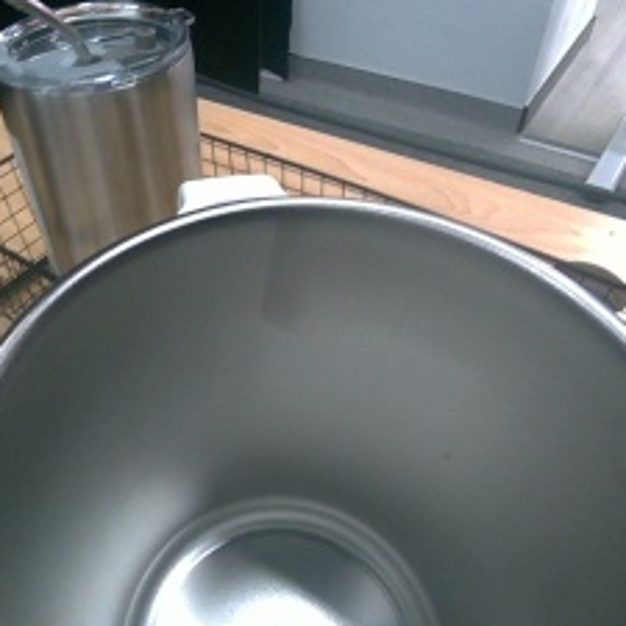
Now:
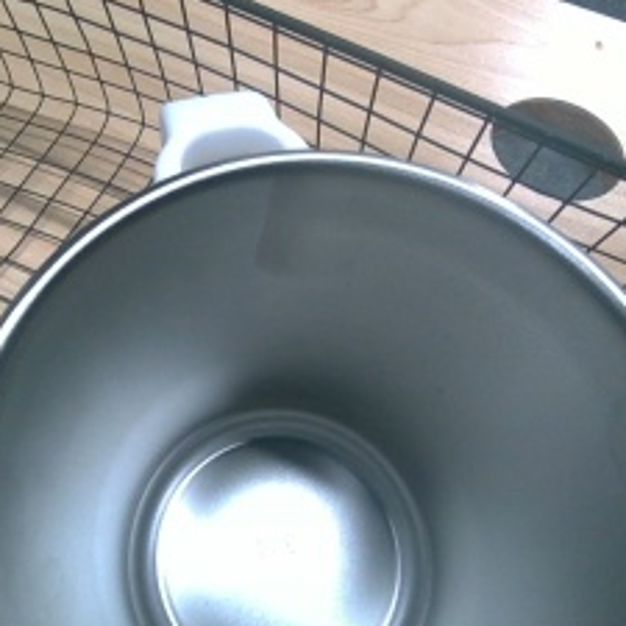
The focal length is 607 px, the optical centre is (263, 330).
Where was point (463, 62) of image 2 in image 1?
[525, 242]
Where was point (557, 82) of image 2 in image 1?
[585, 253]
